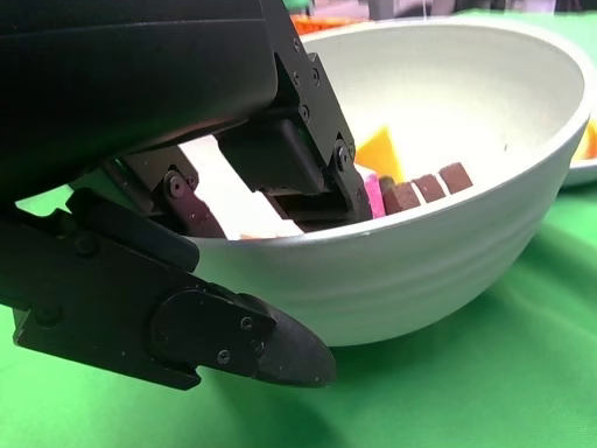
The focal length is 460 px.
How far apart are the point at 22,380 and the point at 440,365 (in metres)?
0.189

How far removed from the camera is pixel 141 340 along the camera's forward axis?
0.099 metres

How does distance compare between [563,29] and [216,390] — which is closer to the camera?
[216,390]

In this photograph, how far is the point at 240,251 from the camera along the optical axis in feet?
0.461

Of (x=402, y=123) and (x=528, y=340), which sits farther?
(x=402, y=123)

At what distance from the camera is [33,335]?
0.085m

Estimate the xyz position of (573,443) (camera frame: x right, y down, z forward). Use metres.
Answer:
(0.094, 0.076, 0.156)

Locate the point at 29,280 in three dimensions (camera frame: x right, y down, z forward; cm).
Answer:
(-5.0, 1.1, 8.3)

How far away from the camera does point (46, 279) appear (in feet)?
0.279

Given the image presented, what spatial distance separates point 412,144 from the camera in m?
0.281

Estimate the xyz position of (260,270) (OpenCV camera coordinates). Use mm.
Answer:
(-12, 15, 145)

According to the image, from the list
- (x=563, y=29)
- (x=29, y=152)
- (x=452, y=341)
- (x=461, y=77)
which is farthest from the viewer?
(x=563, y=29)

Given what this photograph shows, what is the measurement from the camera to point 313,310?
0.521 ft

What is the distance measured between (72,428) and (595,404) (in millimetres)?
203

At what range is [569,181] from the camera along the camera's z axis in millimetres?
280

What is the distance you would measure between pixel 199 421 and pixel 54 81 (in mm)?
152

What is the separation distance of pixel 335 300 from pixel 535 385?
9.1cm

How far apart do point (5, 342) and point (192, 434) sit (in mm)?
124

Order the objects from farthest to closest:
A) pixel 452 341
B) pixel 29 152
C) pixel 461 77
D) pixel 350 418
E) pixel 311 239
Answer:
pixel 461 77 → pixel 452 341 → pixel 350 418 → pixel 311 239 → pixel 29 152

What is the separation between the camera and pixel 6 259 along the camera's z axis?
0.080m

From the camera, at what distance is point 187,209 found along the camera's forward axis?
15.6cm

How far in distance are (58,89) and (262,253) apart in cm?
8.3

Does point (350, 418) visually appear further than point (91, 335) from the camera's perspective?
Yes
